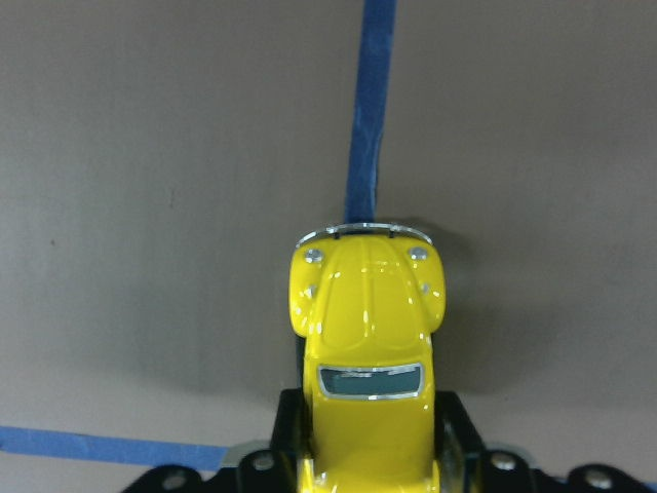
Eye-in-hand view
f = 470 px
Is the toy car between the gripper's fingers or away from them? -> The toy car is between the gripper's fingers.
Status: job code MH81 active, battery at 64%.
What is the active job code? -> The active job code is MH81.
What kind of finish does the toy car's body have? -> The toy car's body has a smooth, shiny finish.
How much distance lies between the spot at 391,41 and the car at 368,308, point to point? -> My estimate is 83 millimetres.
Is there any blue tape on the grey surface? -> Yes, there are strips of blue tape on the surface.
